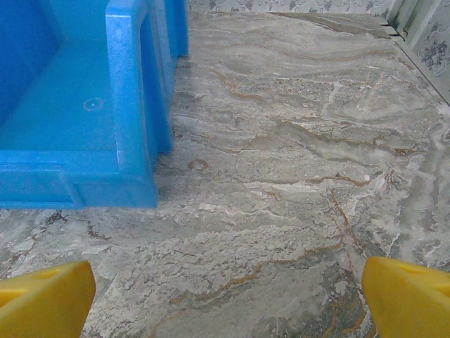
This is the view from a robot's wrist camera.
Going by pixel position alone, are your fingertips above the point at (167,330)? yes
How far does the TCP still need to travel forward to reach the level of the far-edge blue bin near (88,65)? 0.221 metres
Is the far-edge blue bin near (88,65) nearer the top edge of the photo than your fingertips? yes
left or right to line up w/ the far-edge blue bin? left
